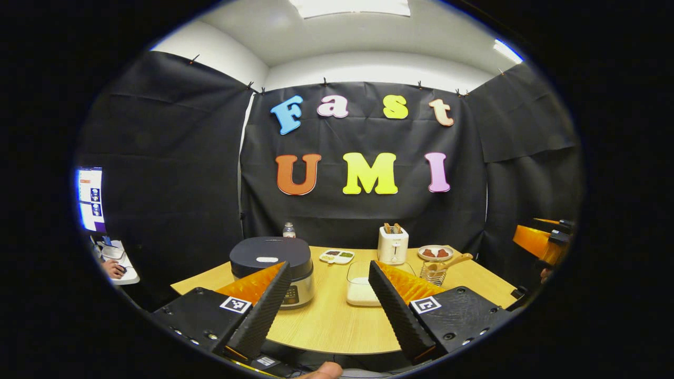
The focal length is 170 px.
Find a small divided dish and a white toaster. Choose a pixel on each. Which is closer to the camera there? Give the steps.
Small divided dish: at (337, 256), depth ≈ 74.4 cm
White toaster: at (393, 244), depth ≈ 61.7 cm
Compare the depths: 61.7 < 74.4
Closer to the camera: white toaster
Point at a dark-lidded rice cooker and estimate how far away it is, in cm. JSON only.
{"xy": [271, 250], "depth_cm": 39.5}
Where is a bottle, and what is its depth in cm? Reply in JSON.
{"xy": [288, 230], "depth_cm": 79.3}
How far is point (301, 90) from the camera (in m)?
1.087
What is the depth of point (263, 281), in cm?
9.9
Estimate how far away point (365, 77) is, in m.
1.126
